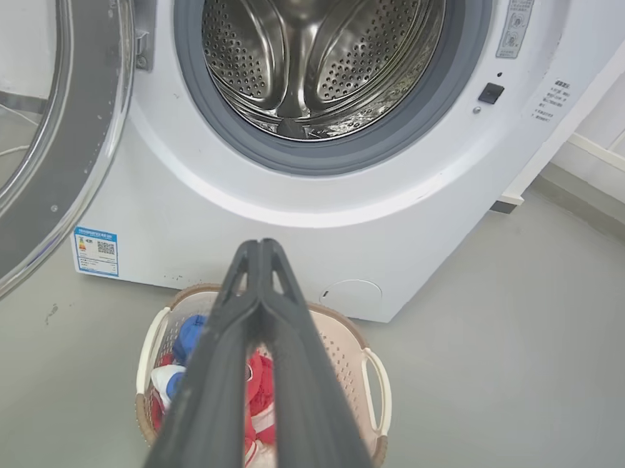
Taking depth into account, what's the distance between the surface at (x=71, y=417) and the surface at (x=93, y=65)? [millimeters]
approx. 465 millimeters

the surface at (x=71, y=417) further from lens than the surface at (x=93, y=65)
yes

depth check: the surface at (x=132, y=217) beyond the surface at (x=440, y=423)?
no

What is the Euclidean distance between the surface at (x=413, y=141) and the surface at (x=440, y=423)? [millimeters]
approx. 496 millimeters

